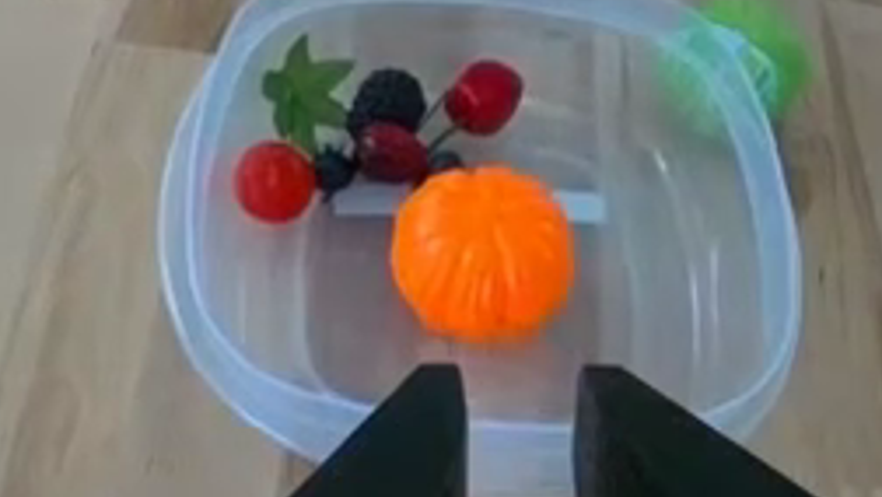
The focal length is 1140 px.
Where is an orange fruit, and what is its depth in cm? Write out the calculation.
Pixel: (484, 239)
Edges: (393, 253), (572, 253)
Span in pixels = 572 - 393 = 179 px
Physical span: about 5.0 cm
Distance from the camera = focal length * physical span / span in pixels = 1140 * 5.0 / 179 = 31.8 cm
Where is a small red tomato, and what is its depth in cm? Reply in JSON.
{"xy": [274, 180], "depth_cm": 34.3}
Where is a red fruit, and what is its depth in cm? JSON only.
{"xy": [484, 92], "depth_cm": 35.5}
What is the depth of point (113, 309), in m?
0.328
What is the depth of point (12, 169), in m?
0.353
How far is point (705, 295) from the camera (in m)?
0.351
